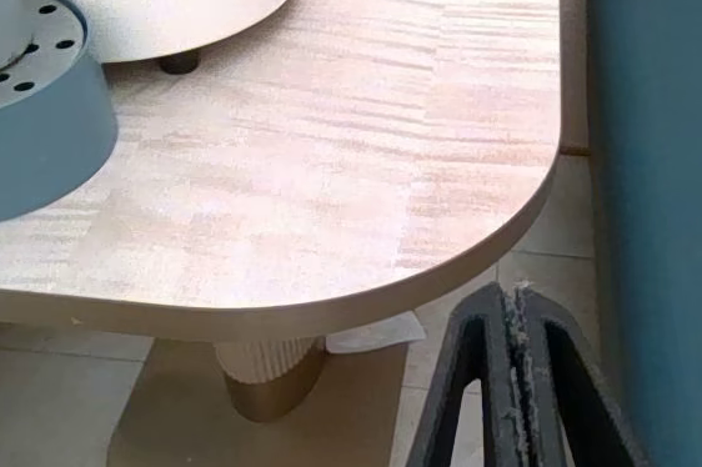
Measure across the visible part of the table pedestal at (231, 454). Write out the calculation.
Physical span ~ 38.3 cm
Opposite edges: (109, 446), (386, 465)
Span in pixels = sqrt((386 - 109)**2 + (465 - 446)**2) = 278 px
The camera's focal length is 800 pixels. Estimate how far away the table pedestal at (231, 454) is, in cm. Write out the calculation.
Depth = focal length * physical span / span in pixels = 800 * 38.3 / 278 = 110.2 cm
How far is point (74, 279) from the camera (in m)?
0.317
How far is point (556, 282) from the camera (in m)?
1.348
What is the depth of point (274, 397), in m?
1.099
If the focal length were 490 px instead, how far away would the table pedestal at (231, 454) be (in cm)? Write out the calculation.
Depth = focal length * physical span / span in pixels = 490 * 38.3 / 278 = 67.5 cm
